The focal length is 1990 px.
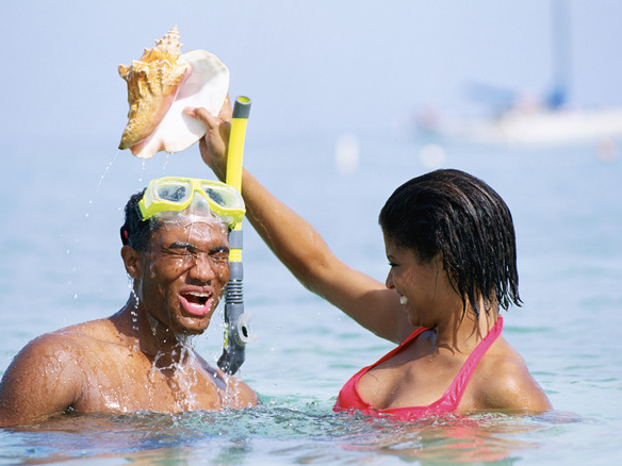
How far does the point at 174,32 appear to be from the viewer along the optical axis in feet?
26.9

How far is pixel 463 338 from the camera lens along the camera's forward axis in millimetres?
7572

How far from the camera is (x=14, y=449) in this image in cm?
722

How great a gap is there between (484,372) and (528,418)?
368mm

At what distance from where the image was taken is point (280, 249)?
9.01 m

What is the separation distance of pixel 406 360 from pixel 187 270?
0.98 meters

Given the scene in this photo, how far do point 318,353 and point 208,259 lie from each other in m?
7.77

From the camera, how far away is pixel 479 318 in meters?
7.54

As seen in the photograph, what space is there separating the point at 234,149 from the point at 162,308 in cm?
78

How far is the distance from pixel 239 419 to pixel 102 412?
0.88m

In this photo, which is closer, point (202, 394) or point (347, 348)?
point (202, 394)

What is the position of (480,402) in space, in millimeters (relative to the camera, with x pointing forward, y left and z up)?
(7299, -623, -623)

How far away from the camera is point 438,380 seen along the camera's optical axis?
24.6 ft

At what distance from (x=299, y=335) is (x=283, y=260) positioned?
8052 mm

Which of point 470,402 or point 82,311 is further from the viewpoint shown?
point 82,311

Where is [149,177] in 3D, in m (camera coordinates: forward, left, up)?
(52.20, 4.23, 1.47)

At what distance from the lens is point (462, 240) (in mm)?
7190

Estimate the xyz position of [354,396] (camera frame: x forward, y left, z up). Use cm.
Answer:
(793, -17, -65)

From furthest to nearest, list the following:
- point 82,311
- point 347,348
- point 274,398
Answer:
point 82,311, point 347,348, point 274,398

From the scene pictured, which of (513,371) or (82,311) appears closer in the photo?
(513,371)

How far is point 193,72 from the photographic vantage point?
843 centimetres

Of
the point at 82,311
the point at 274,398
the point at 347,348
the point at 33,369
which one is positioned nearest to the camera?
the point at 33,369

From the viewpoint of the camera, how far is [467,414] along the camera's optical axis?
7.45m
